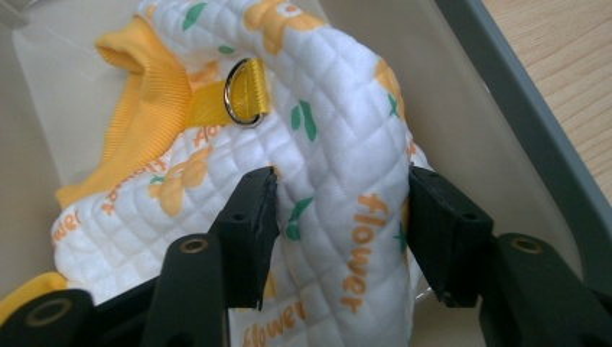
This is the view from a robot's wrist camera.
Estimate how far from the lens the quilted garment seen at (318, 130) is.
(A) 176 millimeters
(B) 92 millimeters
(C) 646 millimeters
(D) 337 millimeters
B
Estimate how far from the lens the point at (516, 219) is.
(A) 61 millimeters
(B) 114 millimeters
B
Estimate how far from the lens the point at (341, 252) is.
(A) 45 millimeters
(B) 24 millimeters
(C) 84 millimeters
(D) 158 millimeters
C
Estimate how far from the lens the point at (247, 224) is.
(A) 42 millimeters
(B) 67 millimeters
B
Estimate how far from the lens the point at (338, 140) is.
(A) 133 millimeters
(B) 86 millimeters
B
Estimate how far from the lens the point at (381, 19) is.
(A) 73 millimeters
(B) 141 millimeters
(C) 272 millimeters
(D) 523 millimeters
B
